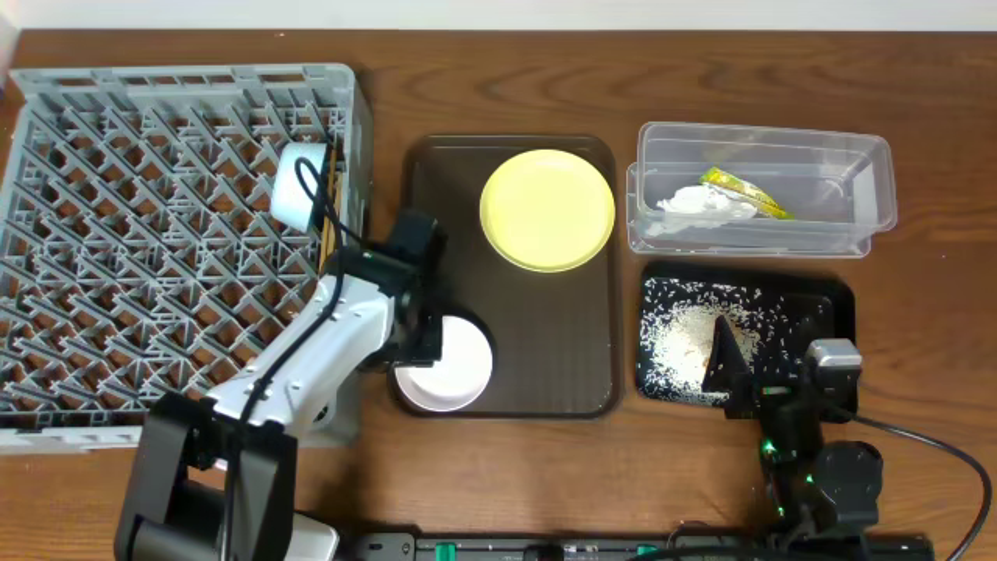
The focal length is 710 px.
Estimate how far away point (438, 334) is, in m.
0.786
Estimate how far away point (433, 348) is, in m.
0.781
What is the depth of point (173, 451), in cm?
43.5
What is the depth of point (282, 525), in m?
0.469
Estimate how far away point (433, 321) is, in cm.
79.1
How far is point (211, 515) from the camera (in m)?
0.454
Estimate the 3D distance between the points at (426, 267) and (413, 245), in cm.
3.1
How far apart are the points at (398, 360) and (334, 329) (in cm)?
24.3
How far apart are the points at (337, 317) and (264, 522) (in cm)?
16.9
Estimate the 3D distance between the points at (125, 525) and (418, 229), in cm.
35.6
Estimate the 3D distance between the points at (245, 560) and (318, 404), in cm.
12.2
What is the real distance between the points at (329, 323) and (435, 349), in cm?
24.9
